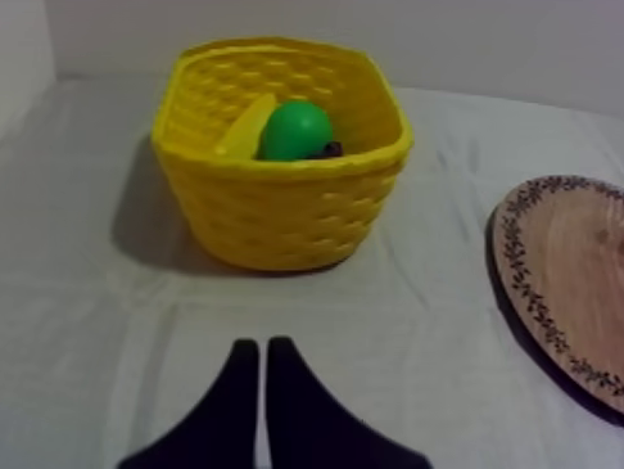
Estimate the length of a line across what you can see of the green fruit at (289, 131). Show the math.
True size ≈ 6.1 cm
Edge pixels: (265, 131), (331, 131)
Apparent size = 331 - 265 = 66 px
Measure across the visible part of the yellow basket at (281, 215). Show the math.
True size ≈ 16.5 cm
Edge pixels: (153, 135), (396, 173)
Apparent size = sqrt((396 - 153)^2 + (173 - 135)^2) = 246 px
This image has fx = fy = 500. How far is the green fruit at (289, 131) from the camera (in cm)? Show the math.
Distance = focal length * true size / apparent size = 500 * 6.1 / 66 = 46.2 cm
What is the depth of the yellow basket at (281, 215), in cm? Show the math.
Distance = focal length * true size / apparent size = 500 * 16.5 / 246 = 33.5 cm
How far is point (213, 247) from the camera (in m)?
0.371
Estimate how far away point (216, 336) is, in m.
0.341
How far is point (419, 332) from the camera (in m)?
0.340
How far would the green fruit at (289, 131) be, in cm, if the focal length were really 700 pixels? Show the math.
Distance = focal length * true size / apparent size = 700 * 6.1 / 66 = 64.7 cm
